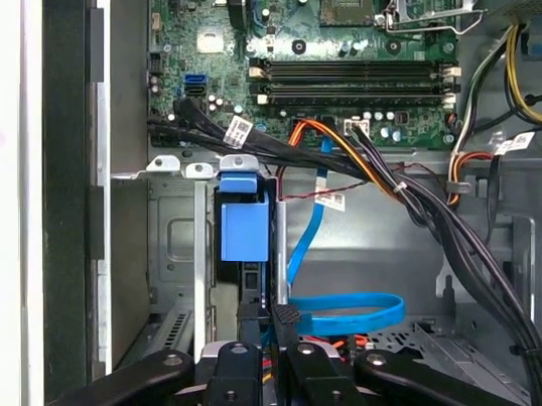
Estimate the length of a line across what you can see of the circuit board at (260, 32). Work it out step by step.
Real size: about 24.3 cm
Edge pixels: (150, 30), (455, 36)
Size in pixels = sqrt((455 - 150)^2 + (36 - 30)^2) = 305 px
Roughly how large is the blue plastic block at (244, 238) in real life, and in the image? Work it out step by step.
Real size: about 2.6 cm
Edge pixels: (244, 204), (244, 261)
Size in pixels = 261 - 204 = 57 px
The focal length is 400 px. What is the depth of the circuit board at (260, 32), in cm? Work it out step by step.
Distance = focal length * real size / size in pixels = 400 * 24.3 / 305 = 31.9 cm
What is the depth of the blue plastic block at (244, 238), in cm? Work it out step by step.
Distance = focal length * real size / size in pixels = 400 * 2.6 / 57 = 18.2 cm
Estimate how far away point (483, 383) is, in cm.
23.8
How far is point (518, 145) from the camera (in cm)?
24.1
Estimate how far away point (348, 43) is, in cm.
32.0
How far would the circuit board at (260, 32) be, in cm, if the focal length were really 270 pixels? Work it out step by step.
Distance = focal length * real size / size in pixels = 270 * 24.3 / 305 = 21.5 cm
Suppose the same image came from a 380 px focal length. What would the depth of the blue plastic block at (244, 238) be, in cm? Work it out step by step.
Distance = focal length * real size / size in pixels = 380 * 2.6 / 57 = 17.3 cm
